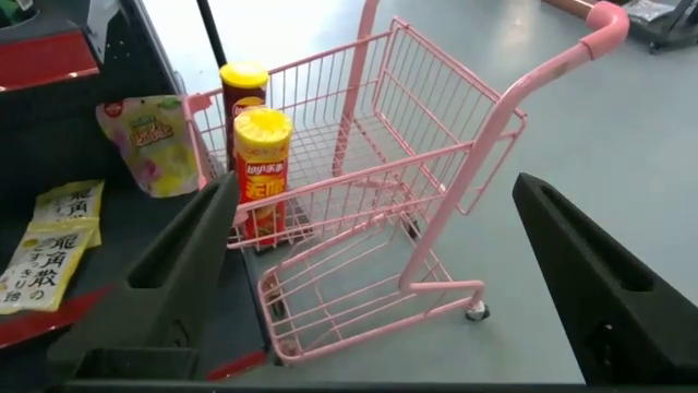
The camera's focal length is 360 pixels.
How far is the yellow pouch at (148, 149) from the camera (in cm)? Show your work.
Physical size: about 20.1 cm
Endpoints: (138, 98), (158, 198)
Size in pixels = sqrt((158 - 138)^2 + (198 - 98)^2) = 102 px
Depth = focal length * physical size / size in pixels = 360 * 20.1 / 102 = 70.9 cm
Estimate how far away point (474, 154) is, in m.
0.505
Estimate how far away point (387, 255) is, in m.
1.241
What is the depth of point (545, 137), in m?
1.683
